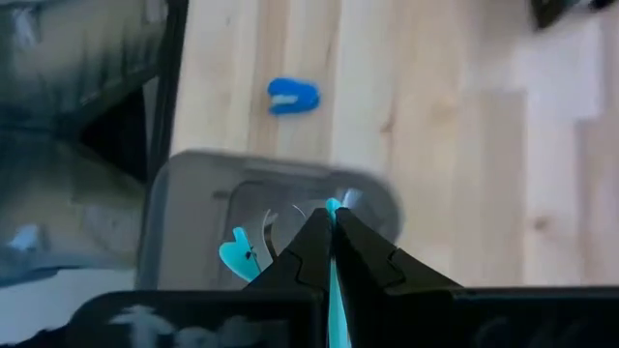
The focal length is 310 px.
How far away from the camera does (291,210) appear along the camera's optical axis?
0.793ft

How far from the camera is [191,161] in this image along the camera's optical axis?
26.6 cm

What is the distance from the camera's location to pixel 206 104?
10.63 inches

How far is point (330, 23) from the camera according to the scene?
25.3cm

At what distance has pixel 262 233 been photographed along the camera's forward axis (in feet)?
0.803

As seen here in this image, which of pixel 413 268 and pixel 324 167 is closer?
pixel 413 268

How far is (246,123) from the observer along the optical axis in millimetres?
260

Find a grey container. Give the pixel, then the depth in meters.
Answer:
(185,222), 0.261 meters

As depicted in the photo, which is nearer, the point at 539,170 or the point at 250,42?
the point at 539,170

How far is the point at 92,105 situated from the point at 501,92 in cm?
61.7

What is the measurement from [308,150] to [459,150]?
0.360ft

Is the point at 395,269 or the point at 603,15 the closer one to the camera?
the point at 395,269

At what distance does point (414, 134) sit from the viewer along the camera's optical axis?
0.229m

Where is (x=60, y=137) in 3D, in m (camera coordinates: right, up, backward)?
(-0.448, 0.063, -0.563)

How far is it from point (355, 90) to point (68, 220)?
1.687 ft

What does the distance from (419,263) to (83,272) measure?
1.957ft

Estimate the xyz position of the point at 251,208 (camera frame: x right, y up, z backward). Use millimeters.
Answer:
(-45, -28, -249)

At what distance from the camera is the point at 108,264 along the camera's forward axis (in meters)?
0.502
